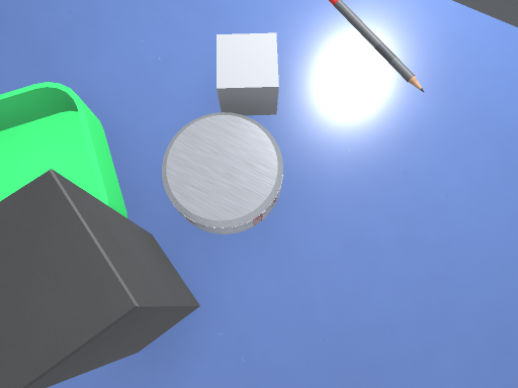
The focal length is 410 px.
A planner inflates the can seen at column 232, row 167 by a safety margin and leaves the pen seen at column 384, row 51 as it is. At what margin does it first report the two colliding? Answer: 12 cm
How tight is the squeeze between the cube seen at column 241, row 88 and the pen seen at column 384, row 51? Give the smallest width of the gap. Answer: 8 cm
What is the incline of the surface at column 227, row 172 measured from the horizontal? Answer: 0 degrees
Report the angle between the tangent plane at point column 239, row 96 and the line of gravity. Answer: 0 degrees
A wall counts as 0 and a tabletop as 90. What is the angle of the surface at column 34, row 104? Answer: 0 degrees
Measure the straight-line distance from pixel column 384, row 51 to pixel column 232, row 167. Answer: 17 cm
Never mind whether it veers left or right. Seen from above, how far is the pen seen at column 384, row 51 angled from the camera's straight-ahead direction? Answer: 37 degrees
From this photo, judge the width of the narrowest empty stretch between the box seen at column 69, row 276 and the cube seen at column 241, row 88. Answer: 11 cm
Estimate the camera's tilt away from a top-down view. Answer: 15 degrees
